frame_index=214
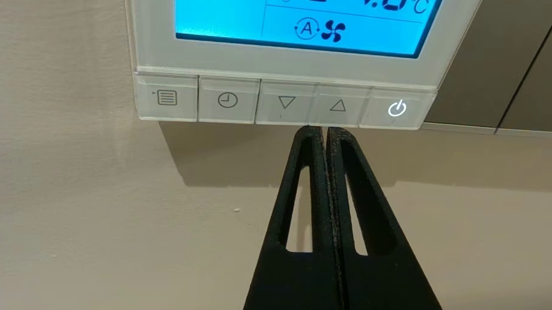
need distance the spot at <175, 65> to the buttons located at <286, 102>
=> 3.2 centimeters.
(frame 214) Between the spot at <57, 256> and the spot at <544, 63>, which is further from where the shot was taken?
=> The spot at <57, 256>.
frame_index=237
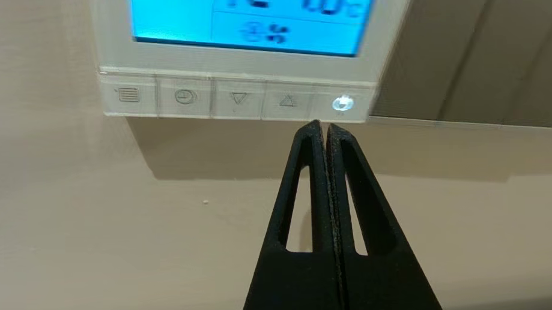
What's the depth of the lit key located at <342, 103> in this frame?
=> 13.3 centimeters.
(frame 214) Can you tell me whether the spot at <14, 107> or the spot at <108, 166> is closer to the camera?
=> The spot at <14, 107>.
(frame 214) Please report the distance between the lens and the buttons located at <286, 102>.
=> 11.4 centimeters.
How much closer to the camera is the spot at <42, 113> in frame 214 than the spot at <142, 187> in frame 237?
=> 4.2 centimeters.
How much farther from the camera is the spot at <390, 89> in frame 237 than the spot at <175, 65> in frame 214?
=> 3.2 centimeters.
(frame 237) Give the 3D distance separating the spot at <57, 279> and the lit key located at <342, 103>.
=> 16.5 centimeters.
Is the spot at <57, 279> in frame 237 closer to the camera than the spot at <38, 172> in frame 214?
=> Nope.
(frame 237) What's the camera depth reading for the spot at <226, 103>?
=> 12.6 centimeters.
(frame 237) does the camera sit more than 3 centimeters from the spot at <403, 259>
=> Yep.
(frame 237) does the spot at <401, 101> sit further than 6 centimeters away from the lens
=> Yep.
